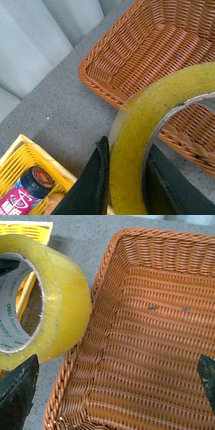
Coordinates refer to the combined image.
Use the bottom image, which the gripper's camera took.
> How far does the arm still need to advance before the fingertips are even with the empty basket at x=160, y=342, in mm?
161 mm
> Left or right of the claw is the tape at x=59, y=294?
Left
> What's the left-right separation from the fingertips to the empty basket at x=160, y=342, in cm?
8.8 cm right
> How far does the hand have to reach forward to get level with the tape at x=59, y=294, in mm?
54 mm
